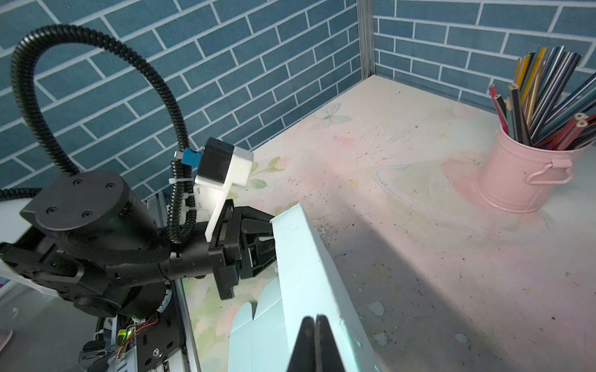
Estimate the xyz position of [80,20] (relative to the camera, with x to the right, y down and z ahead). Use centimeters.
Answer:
(-37.3, -26.7, 43.2)

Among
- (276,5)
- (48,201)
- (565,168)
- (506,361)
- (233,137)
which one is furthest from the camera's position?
(233,137)

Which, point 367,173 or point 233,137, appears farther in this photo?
point 233,137

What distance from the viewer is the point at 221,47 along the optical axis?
0.55 m

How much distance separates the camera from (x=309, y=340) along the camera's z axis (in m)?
0.07

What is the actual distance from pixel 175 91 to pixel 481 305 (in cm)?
68.1

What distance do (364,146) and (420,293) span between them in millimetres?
323

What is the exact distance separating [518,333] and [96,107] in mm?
780

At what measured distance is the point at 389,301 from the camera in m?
0.30

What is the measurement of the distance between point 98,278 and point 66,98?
405mm

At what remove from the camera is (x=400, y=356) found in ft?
0.86

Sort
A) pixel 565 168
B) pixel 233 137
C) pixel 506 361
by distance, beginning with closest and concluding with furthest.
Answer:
pixel 506 361, pixel 565 168, pixel 233 137

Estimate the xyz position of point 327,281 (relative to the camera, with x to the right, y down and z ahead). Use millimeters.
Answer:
(22, 66, 160)

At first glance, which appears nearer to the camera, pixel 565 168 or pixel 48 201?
pixel 48 201

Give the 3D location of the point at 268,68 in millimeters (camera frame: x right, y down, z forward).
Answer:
(-75, -295, 630)

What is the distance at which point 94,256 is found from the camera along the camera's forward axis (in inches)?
7.95

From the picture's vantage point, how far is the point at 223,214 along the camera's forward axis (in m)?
0.27

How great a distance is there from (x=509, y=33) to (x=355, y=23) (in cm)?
40.2

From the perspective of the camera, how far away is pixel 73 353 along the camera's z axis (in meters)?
0.40

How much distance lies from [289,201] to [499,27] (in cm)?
52.4

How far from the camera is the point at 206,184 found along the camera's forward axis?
0.22 m

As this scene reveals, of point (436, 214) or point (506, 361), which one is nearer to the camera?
point (506, 361)

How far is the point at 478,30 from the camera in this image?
1.530 ft
